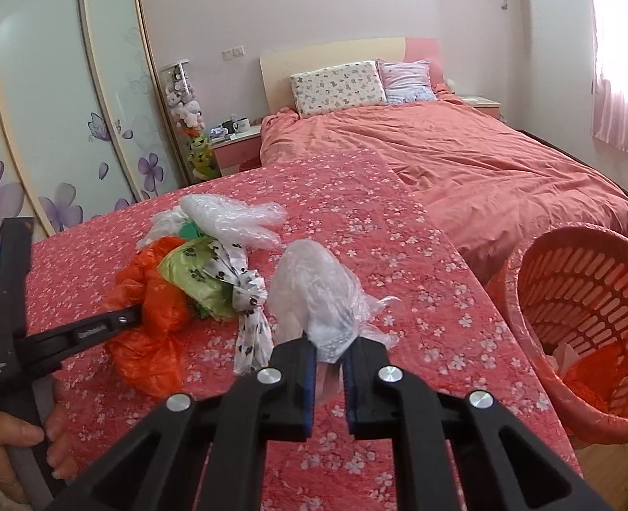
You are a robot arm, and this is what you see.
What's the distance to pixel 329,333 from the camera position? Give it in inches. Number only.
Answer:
3.9
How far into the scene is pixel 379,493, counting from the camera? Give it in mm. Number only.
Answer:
125
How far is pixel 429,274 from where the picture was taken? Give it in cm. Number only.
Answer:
25.6
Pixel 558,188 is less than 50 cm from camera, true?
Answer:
no
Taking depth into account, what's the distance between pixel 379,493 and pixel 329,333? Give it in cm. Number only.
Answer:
11.6
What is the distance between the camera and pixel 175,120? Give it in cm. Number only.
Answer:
203.0
